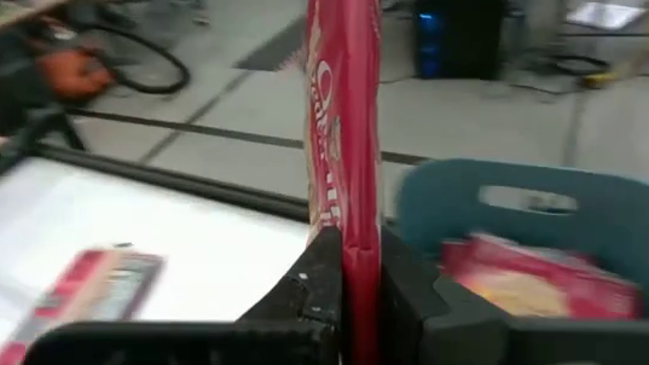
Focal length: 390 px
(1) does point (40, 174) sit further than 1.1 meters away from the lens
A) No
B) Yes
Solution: A
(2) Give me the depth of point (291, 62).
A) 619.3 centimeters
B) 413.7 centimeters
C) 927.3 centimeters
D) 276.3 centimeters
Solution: D
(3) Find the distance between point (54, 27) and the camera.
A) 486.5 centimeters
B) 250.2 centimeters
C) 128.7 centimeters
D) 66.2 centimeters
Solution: B
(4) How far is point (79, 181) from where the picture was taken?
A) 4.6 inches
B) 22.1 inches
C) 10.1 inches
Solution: B
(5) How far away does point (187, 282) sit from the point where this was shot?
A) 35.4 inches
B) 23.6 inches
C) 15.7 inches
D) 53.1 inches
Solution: C
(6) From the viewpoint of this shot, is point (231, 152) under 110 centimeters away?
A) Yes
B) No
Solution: B
